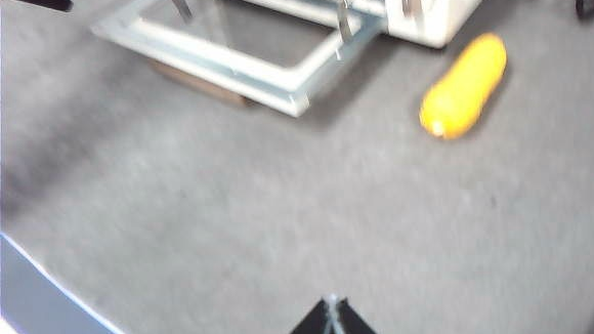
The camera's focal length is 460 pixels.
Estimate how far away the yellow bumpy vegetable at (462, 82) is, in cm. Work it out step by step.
True size: about 4.4 cm
Opposite edges: (449, 71), (484, 102)
Size in the image = sqrt((484 - 449)^2 + (102 - 71)^2) = 47 px
Depth = focal length * true size / size in the image = 460 * 4.4 / 47 = 43.1 cm
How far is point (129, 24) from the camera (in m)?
0.51
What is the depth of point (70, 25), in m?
0.59
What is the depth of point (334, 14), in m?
0.48
